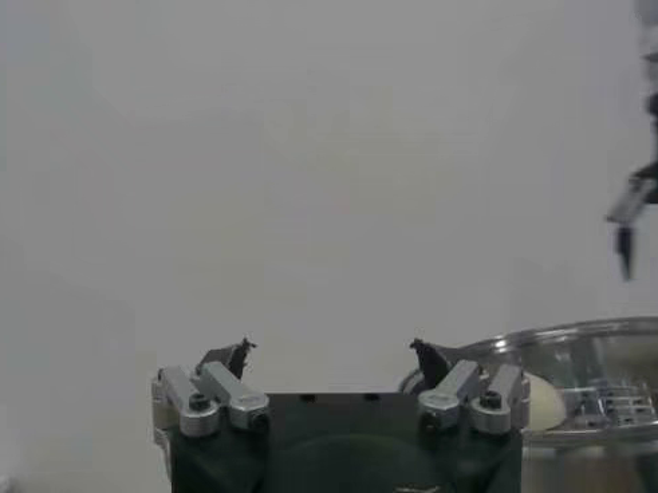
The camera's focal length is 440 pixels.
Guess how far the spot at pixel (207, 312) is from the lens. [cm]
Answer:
67.2 cm
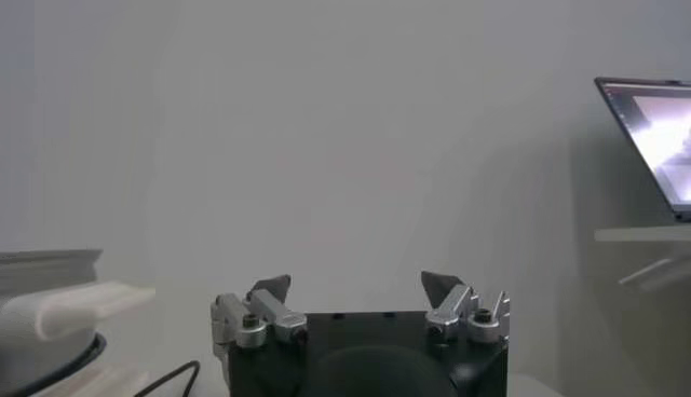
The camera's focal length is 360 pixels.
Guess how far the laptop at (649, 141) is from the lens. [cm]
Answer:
49.3 cm
